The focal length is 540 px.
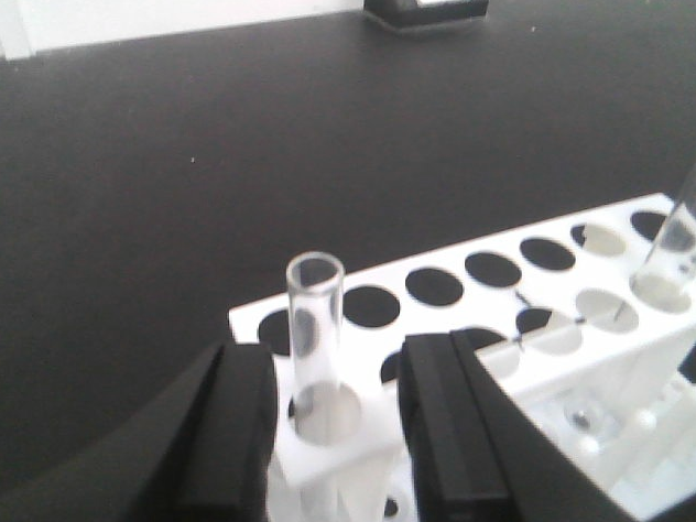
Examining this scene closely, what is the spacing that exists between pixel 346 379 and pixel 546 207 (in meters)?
0.296

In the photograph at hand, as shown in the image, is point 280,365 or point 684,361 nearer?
point 280,365

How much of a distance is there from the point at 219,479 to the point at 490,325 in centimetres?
14.7

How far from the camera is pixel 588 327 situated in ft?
0.692

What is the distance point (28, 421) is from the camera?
10.56 inches

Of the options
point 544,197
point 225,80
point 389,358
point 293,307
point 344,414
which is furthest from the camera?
point 225,80

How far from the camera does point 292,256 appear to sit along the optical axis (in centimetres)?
36.6

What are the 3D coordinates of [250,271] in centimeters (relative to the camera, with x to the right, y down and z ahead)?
(-6.3, 0.7, 35.3)

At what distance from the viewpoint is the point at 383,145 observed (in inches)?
18.86

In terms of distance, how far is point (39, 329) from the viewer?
309 millimetres

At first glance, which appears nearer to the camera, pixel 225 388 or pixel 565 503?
pixel 565 503

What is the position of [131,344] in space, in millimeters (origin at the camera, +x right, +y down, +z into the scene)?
(-121, 46, 305)

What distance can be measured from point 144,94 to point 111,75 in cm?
5.8

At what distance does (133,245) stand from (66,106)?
0.721 ft

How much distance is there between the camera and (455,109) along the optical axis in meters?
0.538

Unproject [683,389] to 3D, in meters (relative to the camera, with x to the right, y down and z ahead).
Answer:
(0.146, 0.056, 0.245)

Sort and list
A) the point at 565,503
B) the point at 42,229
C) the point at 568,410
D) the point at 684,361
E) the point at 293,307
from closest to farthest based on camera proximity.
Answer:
the point at 565,503 < the point at 293,307 < the point at 568,410 < the point at 684,361 < the point at 42,229

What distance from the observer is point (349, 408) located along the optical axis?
0.181m

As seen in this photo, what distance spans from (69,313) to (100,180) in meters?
0.137

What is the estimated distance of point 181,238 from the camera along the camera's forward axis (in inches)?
14.65

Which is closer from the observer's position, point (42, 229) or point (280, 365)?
point (280, 365)

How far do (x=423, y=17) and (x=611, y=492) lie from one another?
0.605 m

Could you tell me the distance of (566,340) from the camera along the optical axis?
20.9cm
